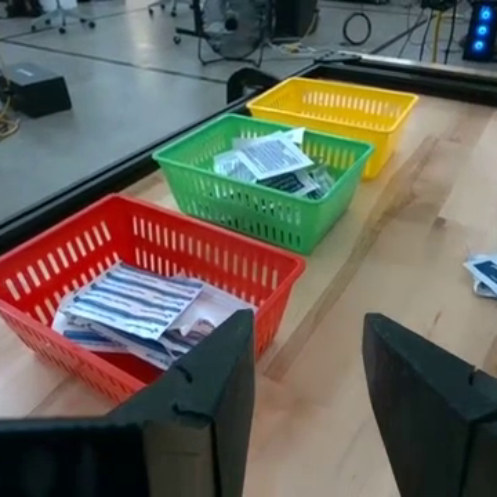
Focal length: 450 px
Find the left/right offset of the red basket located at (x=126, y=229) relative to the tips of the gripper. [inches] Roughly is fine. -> I'd say 4 in left.
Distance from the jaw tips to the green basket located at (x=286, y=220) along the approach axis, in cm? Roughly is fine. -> That'd be 22 cm.
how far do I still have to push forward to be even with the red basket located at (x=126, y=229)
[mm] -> About 201 mm along the axis.
